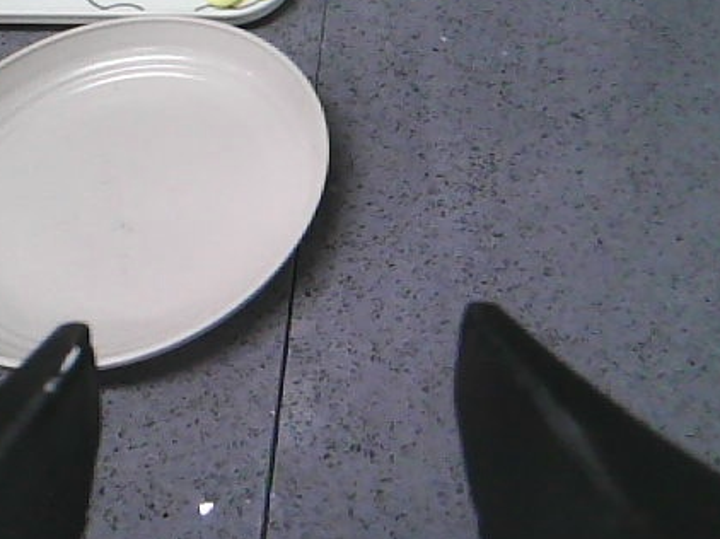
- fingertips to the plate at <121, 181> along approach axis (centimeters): 26.9
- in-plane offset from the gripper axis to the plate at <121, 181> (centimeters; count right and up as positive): -7.5, -8.5
